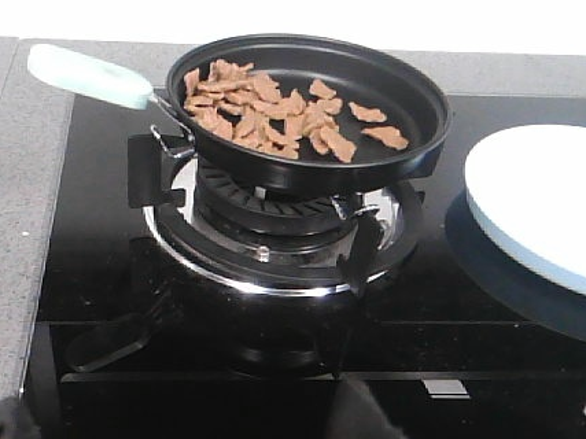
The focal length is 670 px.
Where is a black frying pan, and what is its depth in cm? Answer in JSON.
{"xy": [367, 76], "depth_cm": 44.0}
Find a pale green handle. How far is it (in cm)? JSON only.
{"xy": [74, 72], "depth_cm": 33.1}
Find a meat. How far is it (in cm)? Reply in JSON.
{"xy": [389, 136], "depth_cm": 40.5}
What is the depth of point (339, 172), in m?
0.34
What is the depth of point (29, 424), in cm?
10.4
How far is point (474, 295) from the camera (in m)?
0.40
